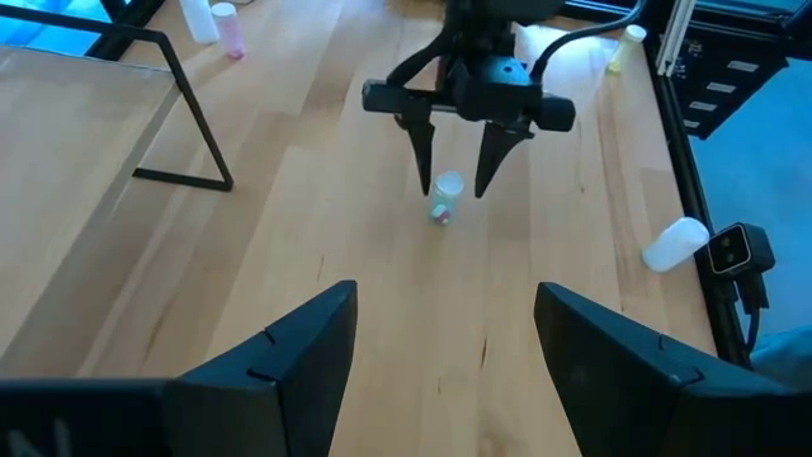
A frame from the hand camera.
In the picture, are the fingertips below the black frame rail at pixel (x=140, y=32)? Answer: Yes
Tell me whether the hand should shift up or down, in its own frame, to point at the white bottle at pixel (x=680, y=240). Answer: Down
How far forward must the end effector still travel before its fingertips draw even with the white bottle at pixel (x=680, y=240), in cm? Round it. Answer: 28 cm
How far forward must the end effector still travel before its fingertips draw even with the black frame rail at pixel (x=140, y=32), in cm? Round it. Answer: 21 cm
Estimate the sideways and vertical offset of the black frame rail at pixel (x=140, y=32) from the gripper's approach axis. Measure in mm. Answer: 196 mm left, 89 mm up
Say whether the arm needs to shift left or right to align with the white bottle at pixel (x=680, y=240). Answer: Right
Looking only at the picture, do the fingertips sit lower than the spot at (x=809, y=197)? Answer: Yes
